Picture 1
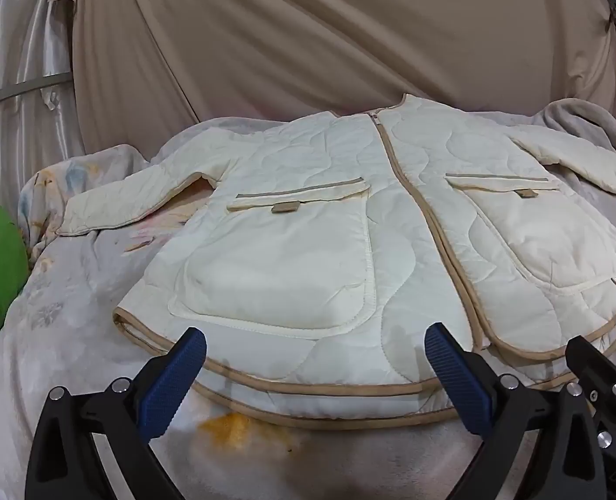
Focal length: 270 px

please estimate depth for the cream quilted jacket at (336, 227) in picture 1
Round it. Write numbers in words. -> Nine inches
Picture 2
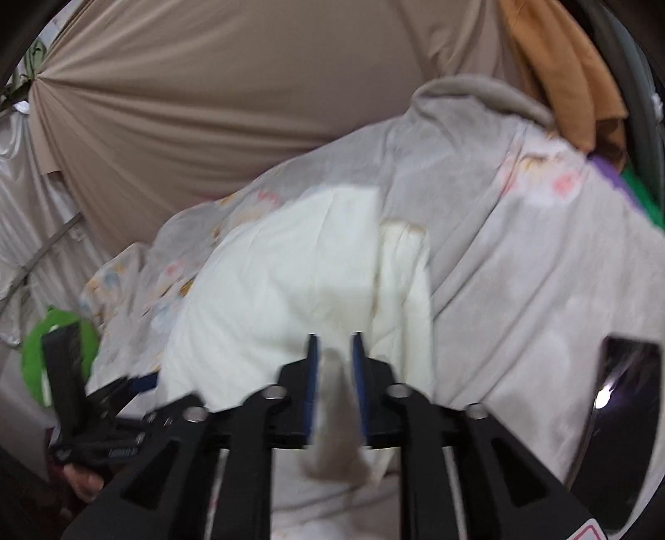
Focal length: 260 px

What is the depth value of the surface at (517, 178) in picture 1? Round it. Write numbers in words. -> Ten inches
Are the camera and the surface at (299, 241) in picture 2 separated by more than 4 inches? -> Yes
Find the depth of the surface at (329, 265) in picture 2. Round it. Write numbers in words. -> Seven inches
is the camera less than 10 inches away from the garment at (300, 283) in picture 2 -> Yes
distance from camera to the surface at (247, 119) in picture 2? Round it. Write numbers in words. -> Twenty-three inches
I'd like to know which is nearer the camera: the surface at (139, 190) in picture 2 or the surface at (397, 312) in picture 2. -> The surface at (397, 312) in picture 2
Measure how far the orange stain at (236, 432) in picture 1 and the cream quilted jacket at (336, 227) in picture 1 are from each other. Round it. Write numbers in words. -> Seven inches
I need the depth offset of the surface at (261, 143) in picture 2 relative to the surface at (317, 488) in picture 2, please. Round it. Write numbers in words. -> Twenty inches
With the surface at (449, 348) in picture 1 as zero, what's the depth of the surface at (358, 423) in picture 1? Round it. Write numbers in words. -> One inch
